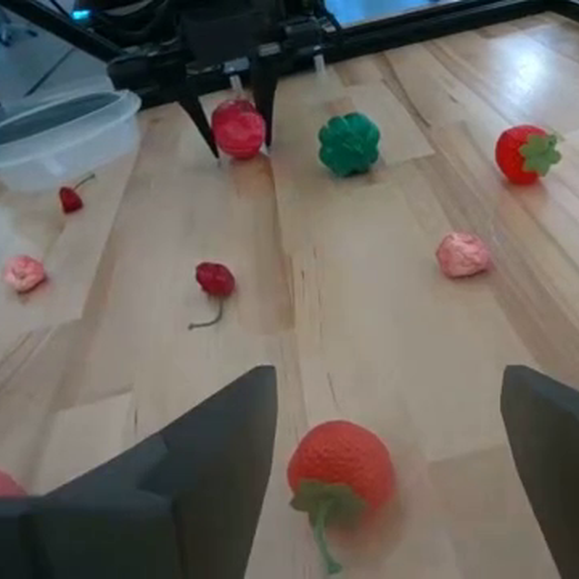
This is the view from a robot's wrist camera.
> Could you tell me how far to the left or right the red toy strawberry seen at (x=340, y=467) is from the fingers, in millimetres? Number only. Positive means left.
+13
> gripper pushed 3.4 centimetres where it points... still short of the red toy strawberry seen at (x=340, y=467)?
yes
